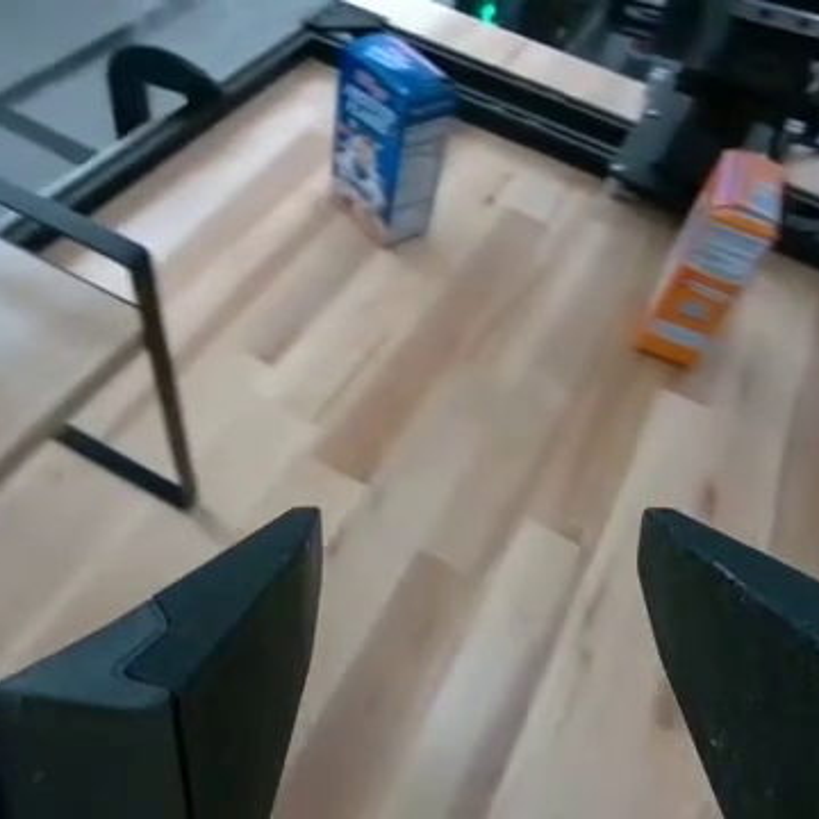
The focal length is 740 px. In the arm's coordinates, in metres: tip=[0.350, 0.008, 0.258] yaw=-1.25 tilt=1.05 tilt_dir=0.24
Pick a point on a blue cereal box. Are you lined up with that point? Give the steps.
Blue cereal box: pixel (396, 94)
Where the gripper would land if it went straight down: below the picture
Error right in the picture ~ -0.010 m
Error up in the picture ~ 0.393 m
Picture right, in the arm's axes = (cos(yaw), sin(yaw)) = (cos(-1.25), sin(-1.25)) = (0.315, -0.949)
Picture up, in the arm's axes = (-sin(yaw), cos(yaw)) = (0.949, 0.315)
Move = error right * picture right + error up * picture up = -0.010 * (0.315, -0.949) + 0.393 * (0.949, 0.315) = (0.370, 0.133) m
Goal = tip + move = (0.350, 0.008) + (0.370, 0.133) = (0.720, 0.141) m
Length of the move = sqrt(0.370**2 + 0.133**2) = 0.393 m
Lined up (within 0.02 m)? 0.393 >= 0.02, so no
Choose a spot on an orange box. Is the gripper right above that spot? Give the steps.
Orange box: pixel (729, 228)
Where the gripper would land if it went straight down: below the picture
Error right in the picture ~ 0.188 m
Error up in the picture ~ 0.304 m
Picture right, in the arm's axes = (cos(yaw), sin(yaw)) = (cos(-1.25), sin(-1.25)) = (0.315, -0.949)
Picture up, in the arm's axes = (-sin(yaw), cos(yaw)) = (0.949, 0.315)
Move = error right * picture right + error up * picture up = 0.188 * (0.315, -0.949) + 0.304 * (0.949, 0.315) = (0.348, -0.083) m
Goal = tip + move = (0.350, 0.008) + (0.348, -0.083) = (0.698, -0.075) m
Length of the move = sqrt(0.348**2 + (-0.083)**2) = 0.358 m
Lined up (within 0.02 m)? 0.358 >= 0.02, so no
